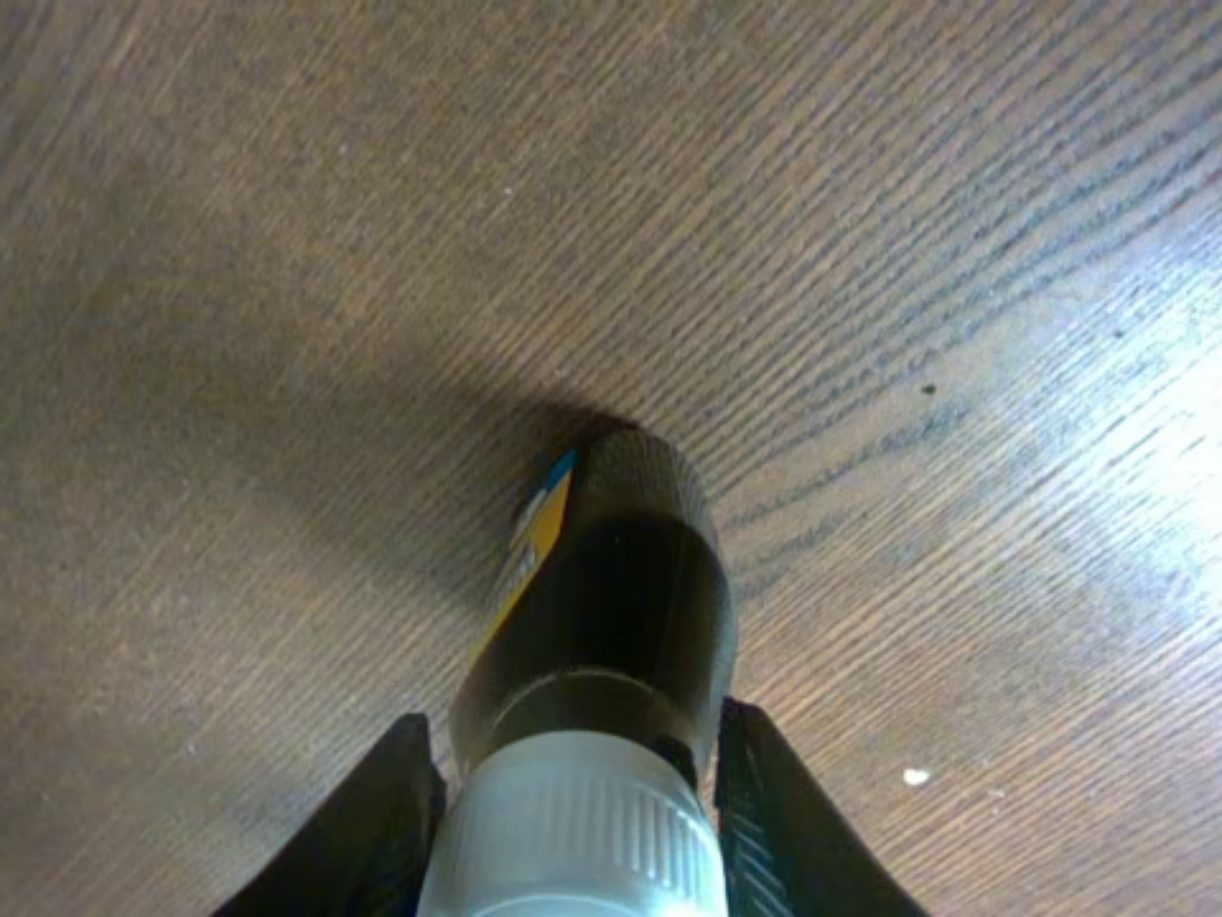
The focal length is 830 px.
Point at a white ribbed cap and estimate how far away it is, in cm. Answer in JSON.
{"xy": [576, 836], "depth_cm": 7.1}
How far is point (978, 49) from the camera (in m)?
0.145
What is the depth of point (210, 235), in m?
0.168
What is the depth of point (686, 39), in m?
0.149
